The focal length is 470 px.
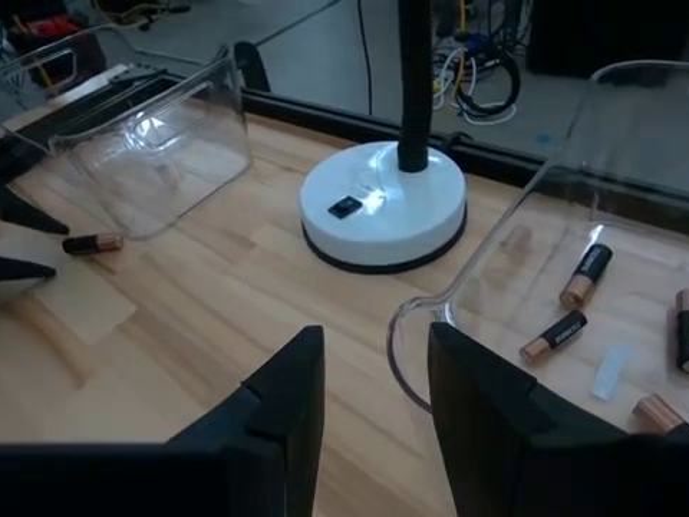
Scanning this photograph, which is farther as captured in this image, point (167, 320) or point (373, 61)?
point (373, 61)

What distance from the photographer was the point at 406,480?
0.226 metres

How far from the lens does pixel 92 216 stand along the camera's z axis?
426 millimetres

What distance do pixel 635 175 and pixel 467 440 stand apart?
0.302 metres

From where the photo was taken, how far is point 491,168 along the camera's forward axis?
1.246 feet

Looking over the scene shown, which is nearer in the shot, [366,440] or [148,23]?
[366,440]

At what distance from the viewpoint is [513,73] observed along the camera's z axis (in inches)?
74.79

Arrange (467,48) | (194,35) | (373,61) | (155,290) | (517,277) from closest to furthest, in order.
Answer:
(517,277)
(155,290)
(467,48)
(373,61)
(194,35)

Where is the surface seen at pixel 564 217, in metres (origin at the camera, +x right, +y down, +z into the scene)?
(0.157, -0.029, 0.340)

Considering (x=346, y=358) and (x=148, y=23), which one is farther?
(x=148, y=23)

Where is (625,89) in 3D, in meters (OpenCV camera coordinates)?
(0.161, -0.097, 0.275)

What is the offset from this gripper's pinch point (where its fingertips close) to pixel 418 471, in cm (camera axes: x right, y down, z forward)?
(3.1, 8.5, 12.0)

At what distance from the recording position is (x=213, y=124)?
391 millimetres

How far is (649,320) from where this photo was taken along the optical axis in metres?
0.270

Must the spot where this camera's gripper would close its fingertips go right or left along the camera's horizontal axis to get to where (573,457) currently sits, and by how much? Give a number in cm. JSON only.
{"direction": "right", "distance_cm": 1.9}

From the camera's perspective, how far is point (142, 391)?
0.282m

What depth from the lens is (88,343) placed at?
12.42 inches

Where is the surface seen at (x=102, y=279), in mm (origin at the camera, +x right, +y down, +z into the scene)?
(-193, 17, 362)

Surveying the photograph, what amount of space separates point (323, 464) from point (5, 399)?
0.709 ft

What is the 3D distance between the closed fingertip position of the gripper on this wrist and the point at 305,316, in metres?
0.202

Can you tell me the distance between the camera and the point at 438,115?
2071mm

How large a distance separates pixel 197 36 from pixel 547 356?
350.1cm

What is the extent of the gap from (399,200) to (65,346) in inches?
10.11

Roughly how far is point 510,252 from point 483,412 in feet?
0.882

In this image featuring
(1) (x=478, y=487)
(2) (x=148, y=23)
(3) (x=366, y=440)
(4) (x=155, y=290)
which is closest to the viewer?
(1) (x=478, y=487)

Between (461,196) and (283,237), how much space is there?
138 mm

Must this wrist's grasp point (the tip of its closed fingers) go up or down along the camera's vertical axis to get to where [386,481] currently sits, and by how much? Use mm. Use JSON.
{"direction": "down", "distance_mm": 90}
